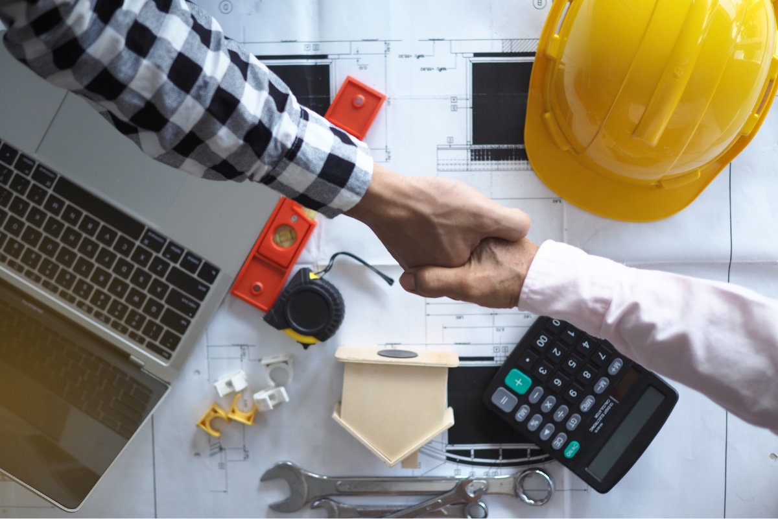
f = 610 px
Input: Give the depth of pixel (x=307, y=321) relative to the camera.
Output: about 0.546m
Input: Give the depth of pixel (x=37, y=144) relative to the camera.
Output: about 0.531m
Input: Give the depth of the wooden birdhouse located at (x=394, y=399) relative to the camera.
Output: about 0.532m
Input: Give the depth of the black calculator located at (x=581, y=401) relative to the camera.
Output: about 0.545m
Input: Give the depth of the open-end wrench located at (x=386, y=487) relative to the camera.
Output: about 0.565m
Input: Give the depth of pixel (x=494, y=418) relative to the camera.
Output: about 0.573m
